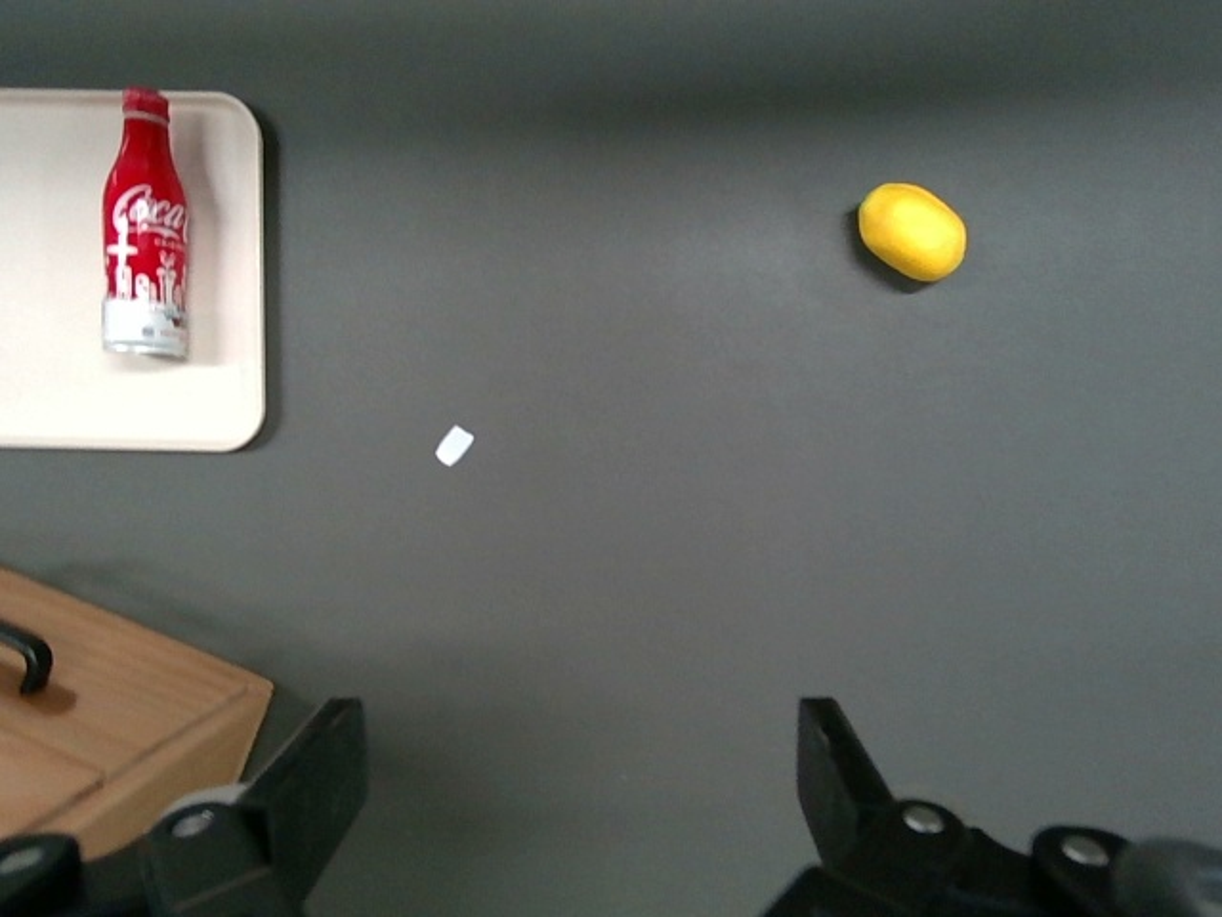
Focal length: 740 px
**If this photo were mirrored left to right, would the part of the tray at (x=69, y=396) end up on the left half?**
no

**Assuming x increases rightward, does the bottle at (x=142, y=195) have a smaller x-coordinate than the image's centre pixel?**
yes

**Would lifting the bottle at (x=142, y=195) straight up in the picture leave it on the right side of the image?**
no

